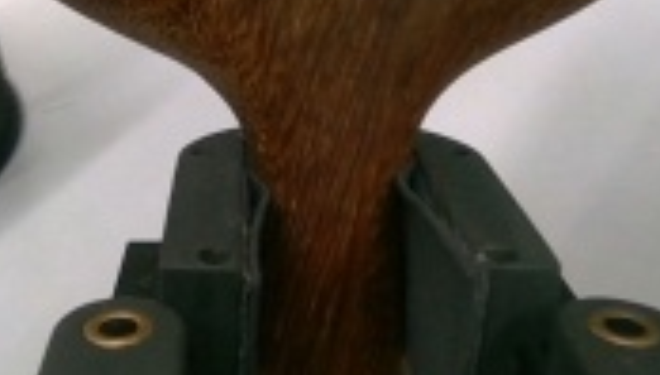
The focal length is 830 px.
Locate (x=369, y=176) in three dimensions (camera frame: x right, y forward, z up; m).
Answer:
(0.004, 0.090, 0.001)

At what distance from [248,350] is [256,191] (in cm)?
2.0

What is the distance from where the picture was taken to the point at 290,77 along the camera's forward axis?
8.7 centimetres

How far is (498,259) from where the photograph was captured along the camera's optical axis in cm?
7.7

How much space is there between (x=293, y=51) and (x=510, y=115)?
18.1cm

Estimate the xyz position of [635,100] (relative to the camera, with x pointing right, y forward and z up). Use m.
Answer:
(0.092, 0.262, 0.027)

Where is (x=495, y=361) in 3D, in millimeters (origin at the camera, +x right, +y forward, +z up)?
(15, 77, -16)

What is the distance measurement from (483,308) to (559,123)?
191 mm

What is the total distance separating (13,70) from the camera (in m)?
0.277

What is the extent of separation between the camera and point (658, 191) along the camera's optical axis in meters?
0.236

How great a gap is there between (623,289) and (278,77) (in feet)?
0.504

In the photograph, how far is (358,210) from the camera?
0.296ft

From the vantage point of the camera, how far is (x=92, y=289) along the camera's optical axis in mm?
215

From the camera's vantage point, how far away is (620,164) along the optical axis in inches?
9.58

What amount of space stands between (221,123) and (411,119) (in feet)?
0.569

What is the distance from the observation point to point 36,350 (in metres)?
0.203

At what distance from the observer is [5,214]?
0.764 ft
